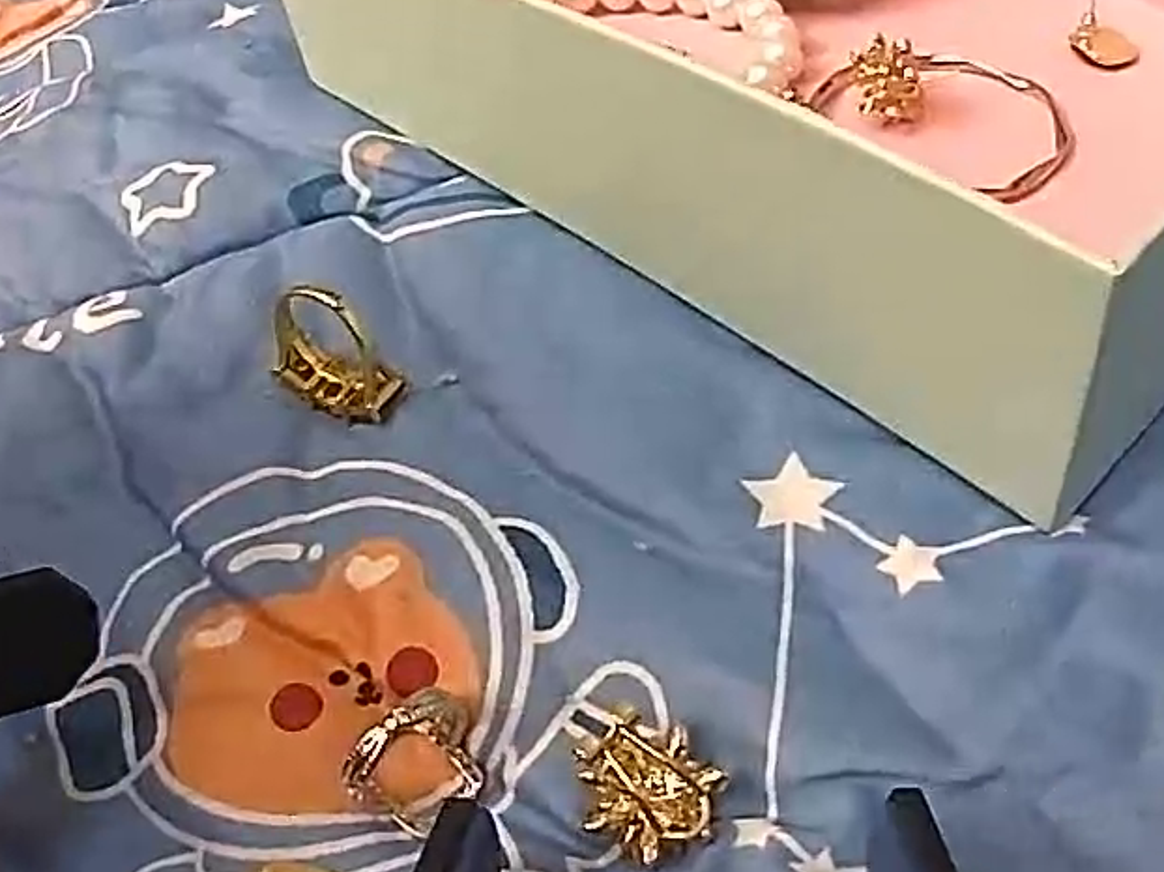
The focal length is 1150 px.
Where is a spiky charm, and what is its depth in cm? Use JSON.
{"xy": [889, 85], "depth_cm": 21.2}
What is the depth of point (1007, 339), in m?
0.135
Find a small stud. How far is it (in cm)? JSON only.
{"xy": [1105, 43], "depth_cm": 22.3}
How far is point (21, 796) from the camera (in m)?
0.139
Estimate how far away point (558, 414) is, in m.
0.173
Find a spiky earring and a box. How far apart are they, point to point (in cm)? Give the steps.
Spiky earring: pixel (646, 786), depth ≈ 13.6 cm
Box: pixel (824, 203), depth ≈ 14.3 cm
Offset across the image ≈ 7.6 cm
Depth offset = 14.3 − 13.6 = 0.7 cm
Straight-line distance = √(offset across the image² + depth offset²) = √(7.6² + 0.7²) = 7.6 cm
